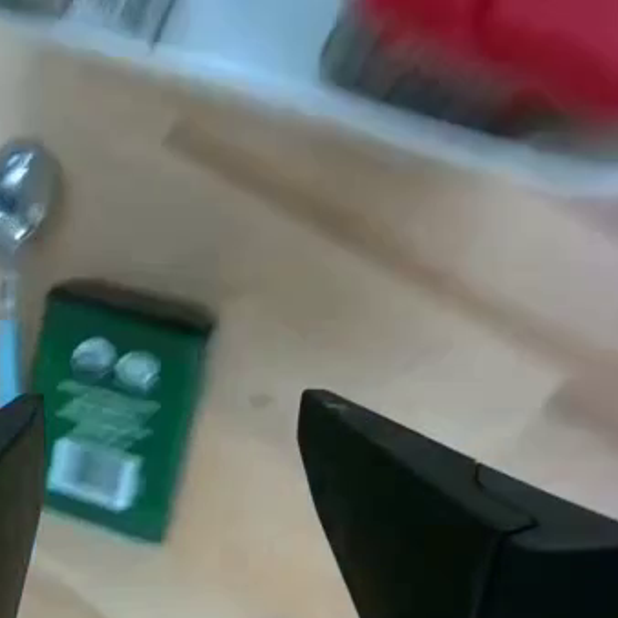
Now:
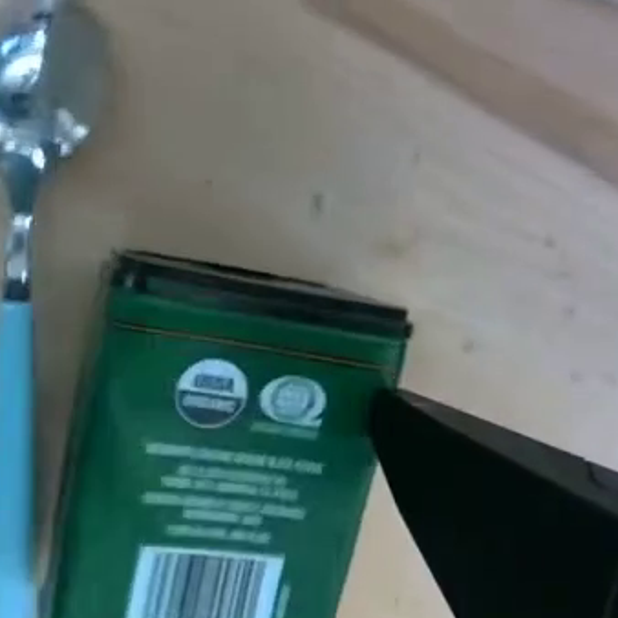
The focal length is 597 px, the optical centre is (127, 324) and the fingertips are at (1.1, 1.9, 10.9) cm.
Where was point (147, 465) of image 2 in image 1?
[57, 395]
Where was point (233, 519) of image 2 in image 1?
[108, 430]
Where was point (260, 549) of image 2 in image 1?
[125, 451]
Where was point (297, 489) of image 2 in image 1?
[146, 417]
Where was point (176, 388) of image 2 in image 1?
[74, 361]
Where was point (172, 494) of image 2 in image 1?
[72, 412]
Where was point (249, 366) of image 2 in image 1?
[116, 344]
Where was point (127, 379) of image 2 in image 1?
[47, 355]
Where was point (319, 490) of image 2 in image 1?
[158, 420]
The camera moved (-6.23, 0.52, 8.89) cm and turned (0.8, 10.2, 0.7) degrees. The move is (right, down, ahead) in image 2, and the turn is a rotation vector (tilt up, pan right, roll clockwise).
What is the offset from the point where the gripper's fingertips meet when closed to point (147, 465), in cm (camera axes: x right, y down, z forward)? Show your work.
Same point in image 1: (57, 395)
Lens distortion: small
With the camera's turn undone = (57, 395) rotated by (-0.8, -10.2, -0.7) degrees = (-53, 408)
Parallax in x = -53 - 147 = -200 px
Pixels from centre = -53 - 127 = -180 px
Depth = (focal length * move right - pixels from centre * move ahead) / parallax = (597 * (-6.23) - (-180) * 8.89) / (-200) = (-3719.31 - (-1600.2)) / (-200) = -2119.11 / (-200) = 10.6 cm
Right of the camera = (x - centre x) * depth / focal length = (147 - 127) * 10.6 / 597 = 0.4 cm
Down from the camera = (y - centre y) * depth / focal length = (465 - 324) * 10.6 / 597 = 2.5 cm
Offset = (right, down, depth) - fingertips = (0.4, 2.5, 10.6) - (1.1, 1.9, 10.9) = (-0.7, 0.6, -0.3) cm
Between the fingers? yes
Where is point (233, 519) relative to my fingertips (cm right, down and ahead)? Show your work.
Same point in image 1: (108, 430)
Lens distortion: small
With the camera's turn undone = (108, 430) rotated by (-0.8, -10.2, -0.7) degrees = (1, 442)
Parallax in x = 1 - 233 = -232 px
Pixels from centre = 1 - 127 = -126 px
Depth = (focal length * move right - pixels from centre * move ahead) / parallax = (597 * (-6.23) - (-126) * 8.89) / (-232) = (-3719.31 - (-1120.14)) / (-232) = -2599.17 / (-232) = 11.2 cm
Right of the camera = (x - centre x) * depth / focal length = (233 - 127) * 11.2 / 597 = 2.0 cm
Down from the camera = (y - centre y) * depth / focal length = (519 - 324) * 11.2 / 597 = 3.7 cm
Offset = (right, down, depth) - fingertips = (2.0, 3.7, 11.2) - (1.1, 1.9, 10.9) = (0.9, 1.8, 0.3) cm
Between the fingers? no
